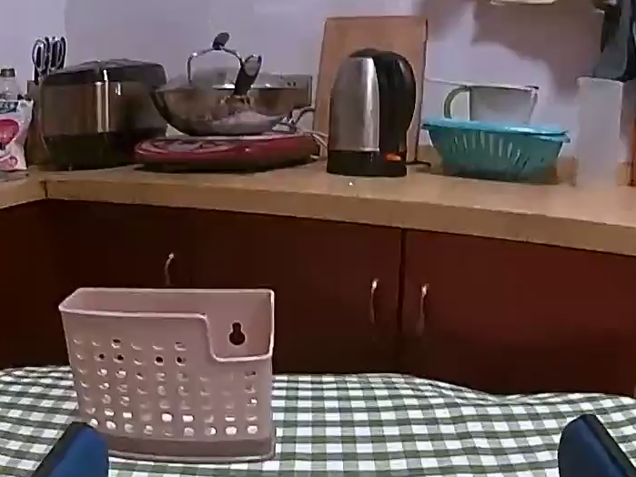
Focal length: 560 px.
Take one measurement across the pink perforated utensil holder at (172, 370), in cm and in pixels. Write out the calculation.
True span ≈ 15.5 cm
Edges: (167, 289), (167, 459)
Apparent span = 459 - 289 = 170 px
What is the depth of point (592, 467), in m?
0.097
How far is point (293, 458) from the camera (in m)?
0.491
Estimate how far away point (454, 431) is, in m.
0.534
